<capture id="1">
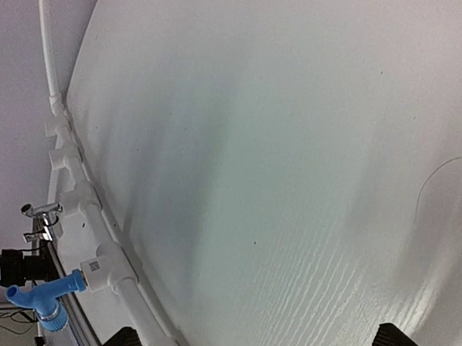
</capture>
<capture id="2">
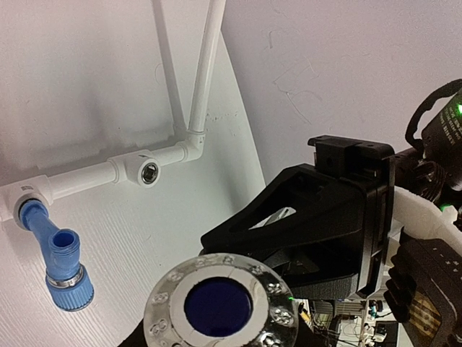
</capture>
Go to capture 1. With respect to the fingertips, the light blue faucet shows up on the left side of the frame.
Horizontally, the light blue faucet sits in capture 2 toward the left.
